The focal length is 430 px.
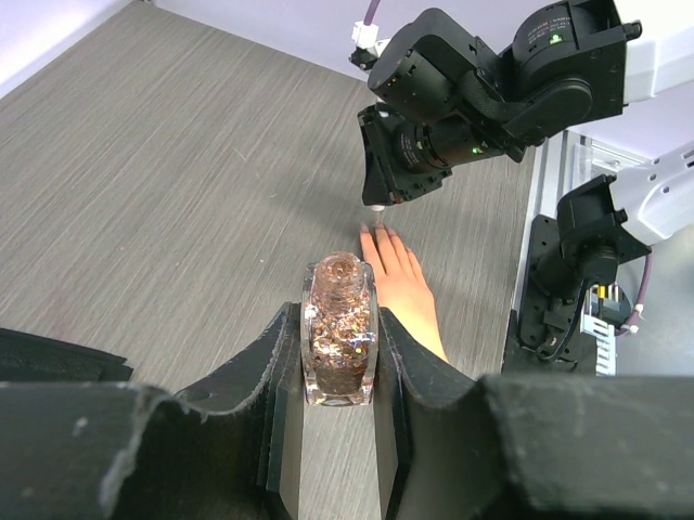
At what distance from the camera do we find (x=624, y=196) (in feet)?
1.275

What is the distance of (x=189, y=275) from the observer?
459mm

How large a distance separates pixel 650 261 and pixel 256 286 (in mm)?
503

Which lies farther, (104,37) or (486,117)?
(104,37)

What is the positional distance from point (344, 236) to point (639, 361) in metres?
0.373

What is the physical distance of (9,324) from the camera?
0.404 meters

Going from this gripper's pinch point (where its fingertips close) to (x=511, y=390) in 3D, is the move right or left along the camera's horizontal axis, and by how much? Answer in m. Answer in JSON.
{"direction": "right", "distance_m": 0.016}

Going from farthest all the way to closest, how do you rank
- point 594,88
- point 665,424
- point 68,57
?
1. point 68,57
2. point 594,88
3. point 665,424

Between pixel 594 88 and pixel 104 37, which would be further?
pixel 104 37

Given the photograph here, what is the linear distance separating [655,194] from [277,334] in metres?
0.393

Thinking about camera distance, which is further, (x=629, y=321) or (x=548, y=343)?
(x=629, y=321)

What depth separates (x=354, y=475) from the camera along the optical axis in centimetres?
38.2

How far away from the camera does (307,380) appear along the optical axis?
0.116m

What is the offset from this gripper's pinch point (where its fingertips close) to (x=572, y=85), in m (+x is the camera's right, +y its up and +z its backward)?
(0.144, 0.130, -0.116)

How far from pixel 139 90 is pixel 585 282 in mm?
625

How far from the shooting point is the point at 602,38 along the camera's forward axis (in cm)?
25.6

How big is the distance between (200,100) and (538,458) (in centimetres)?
66.0

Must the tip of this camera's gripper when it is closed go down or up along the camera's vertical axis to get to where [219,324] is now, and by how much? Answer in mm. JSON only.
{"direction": "down", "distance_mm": 46}

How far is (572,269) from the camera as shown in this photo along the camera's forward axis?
1.488 feet

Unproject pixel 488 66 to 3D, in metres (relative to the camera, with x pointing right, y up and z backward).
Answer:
(0.101, 0.140, -0.303)

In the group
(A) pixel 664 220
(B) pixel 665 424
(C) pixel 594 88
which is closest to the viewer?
(B) pixel 665 424

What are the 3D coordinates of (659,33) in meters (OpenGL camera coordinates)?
(0.185, 0.136, -0.250)

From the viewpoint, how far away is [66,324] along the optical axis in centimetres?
41.2

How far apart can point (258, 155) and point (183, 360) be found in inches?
11.20

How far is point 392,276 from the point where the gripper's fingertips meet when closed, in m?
0.318

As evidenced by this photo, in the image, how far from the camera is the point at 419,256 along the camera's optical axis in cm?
51.9

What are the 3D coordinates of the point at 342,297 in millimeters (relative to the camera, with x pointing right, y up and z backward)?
(-2, -9, -110)
